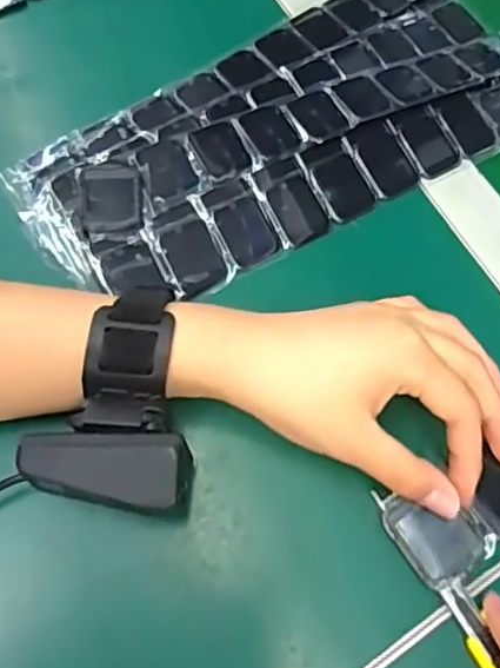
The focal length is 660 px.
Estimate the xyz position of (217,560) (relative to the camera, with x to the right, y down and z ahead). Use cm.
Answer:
(-1.3, 9.6, 33.0)

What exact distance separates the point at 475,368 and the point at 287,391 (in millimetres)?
96

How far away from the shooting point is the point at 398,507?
321 millimetres

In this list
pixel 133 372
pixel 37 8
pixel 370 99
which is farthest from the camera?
pixel 37 8

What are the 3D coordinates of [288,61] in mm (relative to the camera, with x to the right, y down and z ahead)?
(25, -181, 409)

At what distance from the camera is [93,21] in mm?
446

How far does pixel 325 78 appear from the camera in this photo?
40.4 cm

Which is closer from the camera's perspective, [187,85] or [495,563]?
[495,563]

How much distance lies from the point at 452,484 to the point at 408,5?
335mm

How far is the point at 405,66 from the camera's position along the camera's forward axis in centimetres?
40.9

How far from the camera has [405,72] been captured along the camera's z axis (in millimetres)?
408

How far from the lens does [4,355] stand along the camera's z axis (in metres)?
0.297

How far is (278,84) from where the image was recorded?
0.403m

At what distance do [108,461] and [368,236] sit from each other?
0.185m

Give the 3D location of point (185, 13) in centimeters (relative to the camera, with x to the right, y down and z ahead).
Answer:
(-5.0, -23.9, 45.8)

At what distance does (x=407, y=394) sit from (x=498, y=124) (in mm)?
223

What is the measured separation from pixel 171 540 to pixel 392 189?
223 millimetres

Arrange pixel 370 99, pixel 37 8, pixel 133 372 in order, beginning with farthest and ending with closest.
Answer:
1. pixel 37 8
2. pixel 370 99
3. pixel 133 372

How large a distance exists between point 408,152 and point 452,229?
0.055 meters

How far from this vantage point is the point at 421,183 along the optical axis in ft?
1.274

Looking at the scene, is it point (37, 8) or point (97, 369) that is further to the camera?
point (37, 8)

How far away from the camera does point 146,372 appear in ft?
0.969
